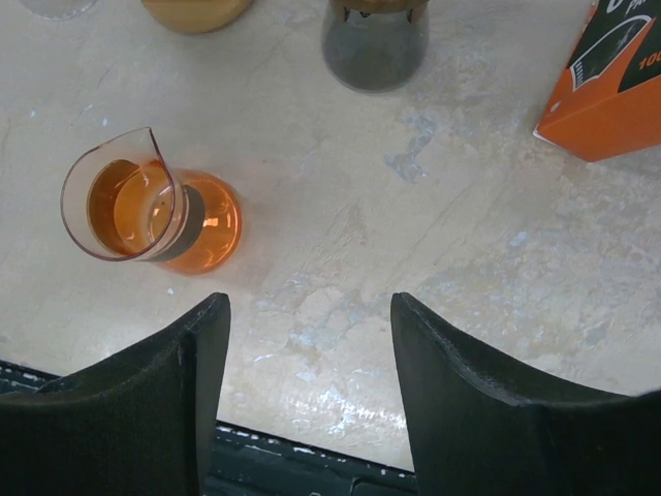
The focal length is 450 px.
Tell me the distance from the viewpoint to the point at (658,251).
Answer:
The depth is 14.5 in.
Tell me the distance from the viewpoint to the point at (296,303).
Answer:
The depth is 15.0 in.
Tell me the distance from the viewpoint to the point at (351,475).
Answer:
The depth is 14.4 in.
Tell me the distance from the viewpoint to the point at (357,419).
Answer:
The depth is 14.6 in.
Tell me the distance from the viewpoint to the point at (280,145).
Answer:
The depth is 15.3 in.
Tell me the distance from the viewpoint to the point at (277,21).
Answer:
The depth is 15.6 in.
